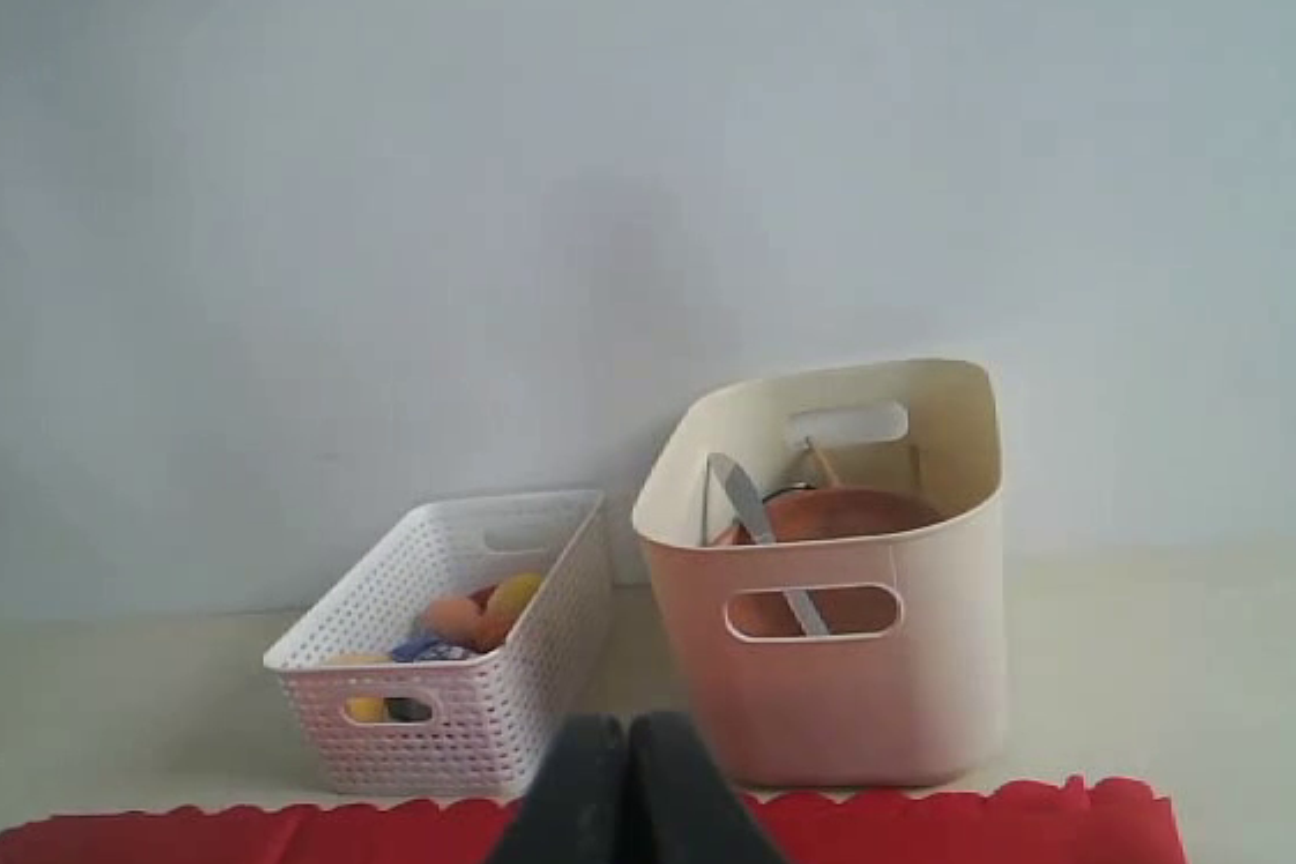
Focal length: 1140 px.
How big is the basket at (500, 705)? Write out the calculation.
Actual size ≈ 19.9 cm
Edges: (276, 644), (601, 644)
Size in pixels = 601 - 276 = 325 px
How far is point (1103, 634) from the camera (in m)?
0.640
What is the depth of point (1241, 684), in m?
0.576
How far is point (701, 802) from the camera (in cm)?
9.5
